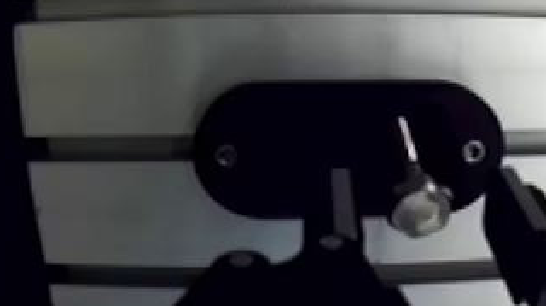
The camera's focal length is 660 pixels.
- Where in the image can you see a black oval plate?
- (x=350, y=146)
- Estimate the camera's range to point (x=89, y=209).
- 23.3 centimeters
- Where along the depth axis is point (x=439, y=96), counting from the camera?
- 20.9 centimeters
